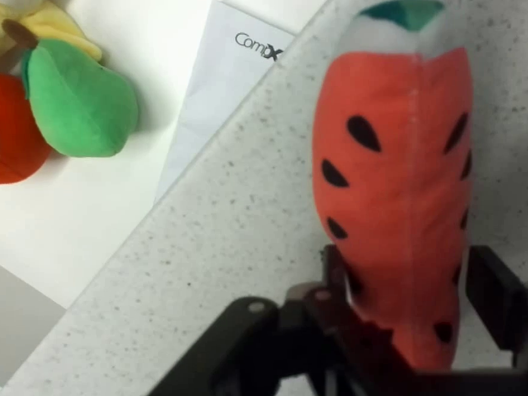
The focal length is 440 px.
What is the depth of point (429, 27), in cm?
10.0
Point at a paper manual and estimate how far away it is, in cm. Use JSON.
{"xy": [242, 45], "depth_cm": 30.4}
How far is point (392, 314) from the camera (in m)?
0.148
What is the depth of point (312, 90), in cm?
16.3
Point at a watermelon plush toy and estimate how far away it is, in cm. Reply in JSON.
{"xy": [391, 127], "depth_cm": 11.3}
